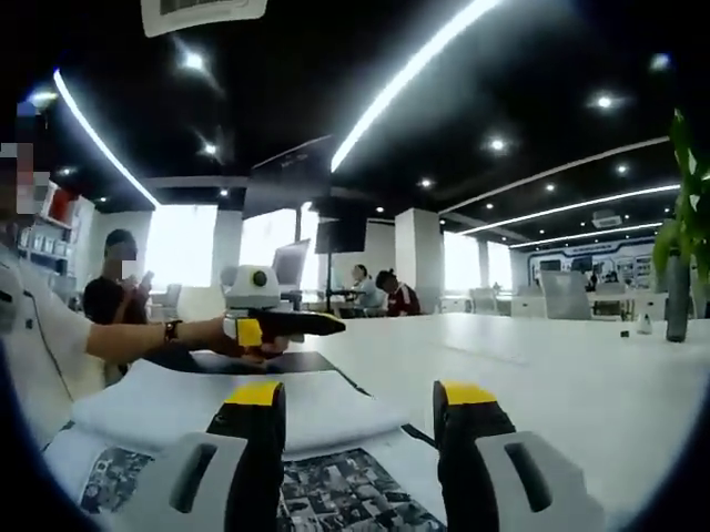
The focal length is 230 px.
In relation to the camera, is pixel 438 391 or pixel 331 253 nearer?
pixel 438 391

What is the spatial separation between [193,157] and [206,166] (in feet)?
1.034

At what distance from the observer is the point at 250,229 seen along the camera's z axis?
4.397 m

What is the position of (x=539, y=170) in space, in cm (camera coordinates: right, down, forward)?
(298.0, -173.5, 270.1)

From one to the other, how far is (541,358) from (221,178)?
4357 mm

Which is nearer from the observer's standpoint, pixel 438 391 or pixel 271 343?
pixel 438 391

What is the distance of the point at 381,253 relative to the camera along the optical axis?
520.5cm

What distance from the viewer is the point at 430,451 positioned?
129mm

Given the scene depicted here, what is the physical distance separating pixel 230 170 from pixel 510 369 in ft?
13.531

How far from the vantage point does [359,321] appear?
2.813ft

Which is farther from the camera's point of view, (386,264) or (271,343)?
(386,264)

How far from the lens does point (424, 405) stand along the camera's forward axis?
0.212m

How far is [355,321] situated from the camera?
2.807ft

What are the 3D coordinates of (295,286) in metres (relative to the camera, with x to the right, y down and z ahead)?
(-0.278, 0.050, 1.009)

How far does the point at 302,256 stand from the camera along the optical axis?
106.6 centimetres

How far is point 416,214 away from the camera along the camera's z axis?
4.525 meters

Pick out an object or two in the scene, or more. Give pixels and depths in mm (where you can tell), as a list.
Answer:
- table [555,366]
- document [211,406]: 168 mm

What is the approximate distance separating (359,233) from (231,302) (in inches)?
74.94
